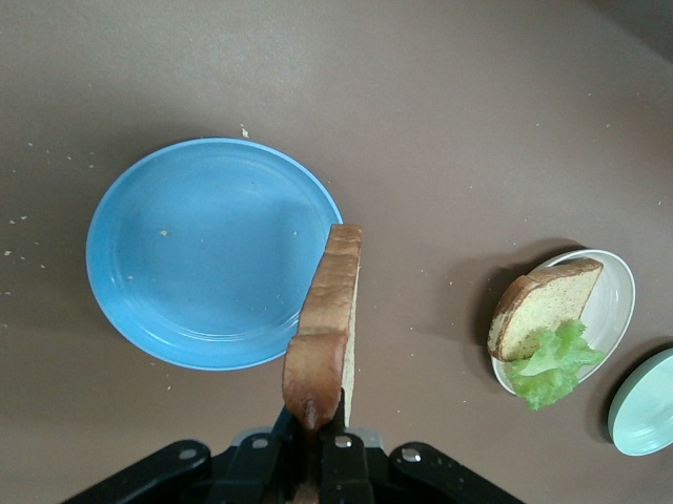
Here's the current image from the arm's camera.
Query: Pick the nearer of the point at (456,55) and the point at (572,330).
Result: the point at (456,55)
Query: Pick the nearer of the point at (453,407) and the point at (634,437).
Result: the point at (453,407)
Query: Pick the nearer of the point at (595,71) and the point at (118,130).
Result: the point at (118,130)
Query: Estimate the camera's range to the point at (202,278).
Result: approx. 33.9cm
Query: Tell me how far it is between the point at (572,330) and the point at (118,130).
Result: approx. 47.3cm
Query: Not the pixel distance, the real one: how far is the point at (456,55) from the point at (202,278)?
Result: approx. 28.2cm
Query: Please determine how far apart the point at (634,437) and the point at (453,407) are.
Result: approx. 35.5cm
